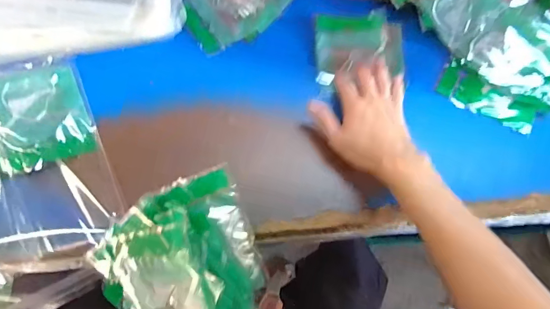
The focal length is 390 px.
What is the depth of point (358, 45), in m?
0.574
